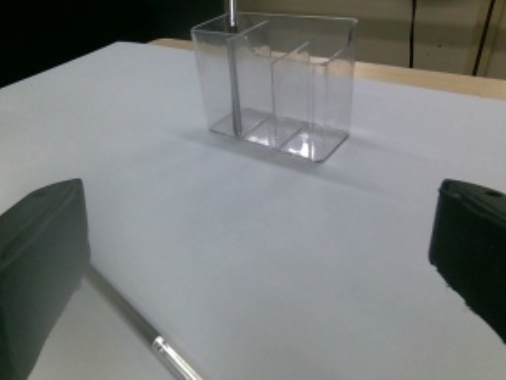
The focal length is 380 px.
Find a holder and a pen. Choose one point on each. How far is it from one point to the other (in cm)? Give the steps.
Holder: pixel (281, 83), depth ≈ 29.2 cm
Pen: pixel (144, 331), depth ≈ 20.4 cm
Difference in the image plane ≈ 17.6 cm
Depth difference = 29.2 - 20.4 = 8.8 cm
Straight-line distance = √(difference in the image plane² + depth difference²) = √(17.6² + 8.8²) = 19.7 cm
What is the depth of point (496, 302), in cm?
7.2
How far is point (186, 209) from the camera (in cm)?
28.6
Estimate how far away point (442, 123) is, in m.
0.340
